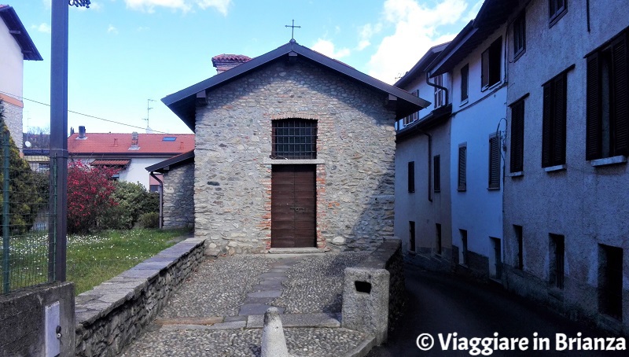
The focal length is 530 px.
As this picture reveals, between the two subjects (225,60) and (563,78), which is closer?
(563,78)

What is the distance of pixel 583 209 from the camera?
822 centimetres

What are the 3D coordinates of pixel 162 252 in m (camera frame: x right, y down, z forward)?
(-2.67, 1.29, 9.22)

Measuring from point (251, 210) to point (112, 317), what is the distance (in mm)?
7513

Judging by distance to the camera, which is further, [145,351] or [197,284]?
[197,284]

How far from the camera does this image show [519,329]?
778 centimetres

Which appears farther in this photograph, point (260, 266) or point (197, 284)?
point (260, 266)

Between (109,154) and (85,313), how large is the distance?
1424 inches

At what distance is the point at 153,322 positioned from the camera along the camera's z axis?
666 centimetres

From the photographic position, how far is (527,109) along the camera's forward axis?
36.0 feet

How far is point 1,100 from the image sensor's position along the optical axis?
8375 millimetres

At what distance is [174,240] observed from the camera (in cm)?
1281

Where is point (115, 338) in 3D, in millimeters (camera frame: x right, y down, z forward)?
(-1952, 1567, 5152)

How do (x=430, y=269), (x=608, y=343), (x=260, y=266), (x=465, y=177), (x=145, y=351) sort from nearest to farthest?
(x=145, y=351)
(x=608, y=343)
(x=260, y=266)
(x=465, y=177)
(x=430, y=269)

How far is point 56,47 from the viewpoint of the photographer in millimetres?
4652

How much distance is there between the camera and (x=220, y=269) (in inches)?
418

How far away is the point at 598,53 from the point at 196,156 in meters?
8.49

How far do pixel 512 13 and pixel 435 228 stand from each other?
8.73 meters

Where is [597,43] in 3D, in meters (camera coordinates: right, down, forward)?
(4.27, -2.03, 7.94)

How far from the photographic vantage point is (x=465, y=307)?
375 inches

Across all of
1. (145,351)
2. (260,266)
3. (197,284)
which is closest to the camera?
(145,351)

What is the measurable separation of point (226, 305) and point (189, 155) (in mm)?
10146

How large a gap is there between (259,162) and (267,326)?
7708 millimetres
